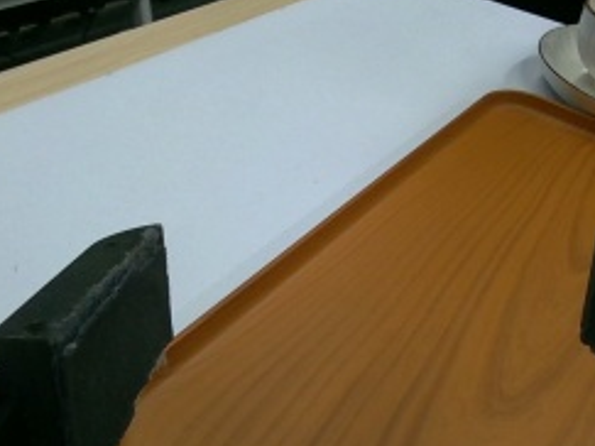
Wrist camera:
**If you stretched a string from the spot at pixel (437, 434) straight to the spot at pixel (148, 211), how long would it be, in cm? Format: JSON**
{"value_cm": 19.2}

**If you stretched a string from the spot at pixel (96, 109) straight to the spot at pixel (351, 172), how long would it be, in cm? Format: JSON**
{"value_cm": 18.7}

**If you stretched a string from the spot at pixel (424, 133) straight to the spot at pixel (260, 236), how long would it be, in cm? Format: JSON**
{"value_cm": 15.4}

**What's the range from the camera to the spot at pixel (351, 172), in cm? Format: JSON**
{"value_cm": 33.7}

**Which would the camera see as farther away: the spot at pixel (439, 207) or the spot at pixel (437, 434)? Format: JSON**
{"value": "spot at pixel (439, 207)"}

